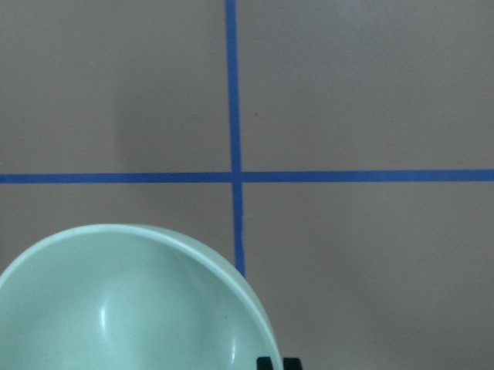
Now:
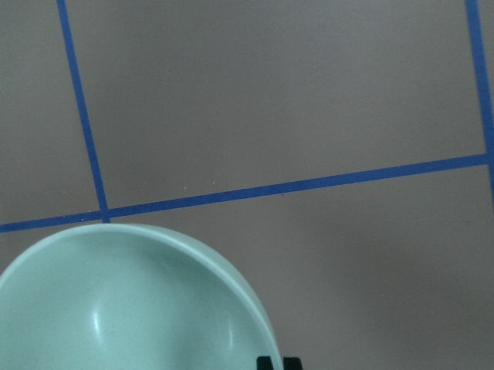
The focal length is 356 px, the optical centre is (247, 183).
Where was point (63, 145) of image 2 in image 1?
out of view
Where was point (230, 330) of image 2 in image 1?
moved
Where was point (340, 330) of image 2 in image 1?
hidden
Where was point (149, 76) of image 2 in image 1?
out of view
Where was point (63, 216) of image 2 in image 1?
out of view
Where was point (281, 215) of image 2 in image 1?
[75, 199]
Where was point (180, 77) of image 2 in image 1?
out of view
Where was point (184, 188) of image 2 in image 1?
out of view
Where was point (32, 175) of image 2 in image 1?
out of view
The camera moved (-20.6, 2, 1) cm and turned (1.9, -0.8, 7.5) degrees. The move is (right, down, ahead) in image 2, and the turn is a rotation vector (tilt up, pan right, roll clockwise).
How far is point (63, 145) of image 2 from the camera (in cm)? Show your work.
Match in image 1: out of view, so can't triangulate
Estimated depth ≈ 40.8 cm
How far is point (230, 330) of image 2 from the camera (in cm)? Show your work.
Match in image 1: it moved, so can't triangulate
Estimated depth ≈ 18.3 cm
